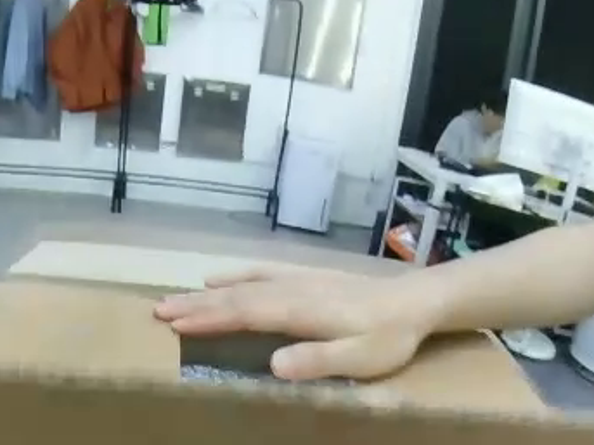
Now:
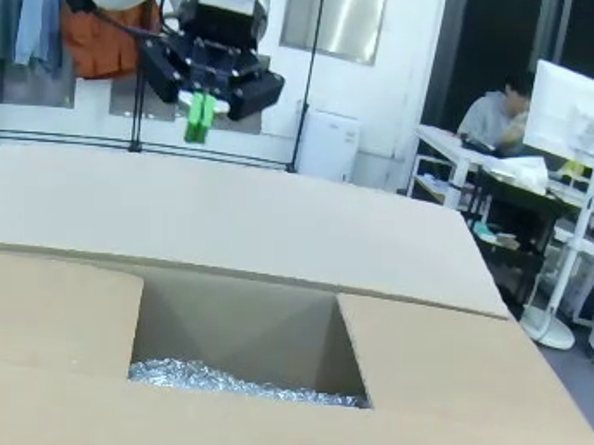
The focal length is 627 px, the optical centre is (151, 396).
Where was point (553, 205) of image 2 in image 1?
[529, 219]
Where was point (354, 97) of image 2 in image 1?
[332, 122]
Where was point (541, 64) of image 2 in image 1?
[513, 84]
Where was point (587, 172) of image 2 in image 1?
[562, 186]
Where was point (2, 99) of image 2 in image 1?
out of view
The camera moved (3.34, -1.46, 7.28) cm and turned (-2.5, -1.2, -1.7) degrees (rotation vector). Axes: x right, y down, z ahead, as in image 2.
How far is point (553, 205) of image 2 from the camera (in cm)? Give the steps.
Same point in image 1: (529, 219)
Lens distortion: too large to triangulate
Depth by eye ≈ 226.3 cm
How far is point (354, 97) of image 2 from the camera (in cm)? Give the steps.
Same point in image 1: (332, 122)
Lens distortion: too large to triangulate
Depth by eye ≈ 358.0 cm
